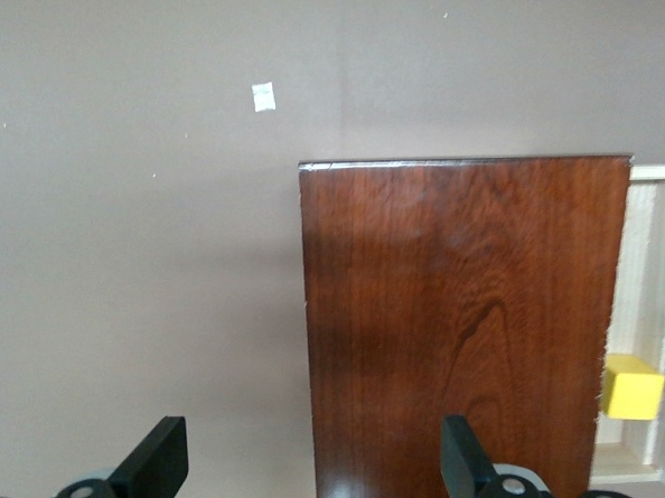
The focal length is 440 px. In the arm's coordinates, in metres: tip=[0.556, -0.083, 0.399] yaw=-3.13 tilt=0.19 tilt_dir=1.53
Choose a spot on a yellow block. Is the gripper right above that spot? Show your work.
Yellow block: pixel (634, 385)
Going straight down, the gripper lands at: (331, 279)
Gap right in the picture ≈ 0.305 m
Gap up in the picture ≈ -0.138 m
Picture right, in the arm's axes = (cos(yaw), sin(yaw)) = (cos(-3.13), sin(-3.13)) = (-1.000, -0.012)
Picture up, in the arm's axes = (-sin(yaw), cos(yaw)) = (0.012, -1.000)
Move = gap right * picture right + gap up * picture up = 0.305 * (-1.000, -0.012) + (-0.138) * (0.012, -1.000) = (-0.307, 0.134) m
Goal = tip + move = (0.556, -0.083) + (-0.307, 0.134) = (0.249, 0.051) m
Distance to move = sqrt((-0.307)^2 + 0.134^2) = 0.335 m
Lined up (within 0.02 m)? 0.335 >= 0.02, so no
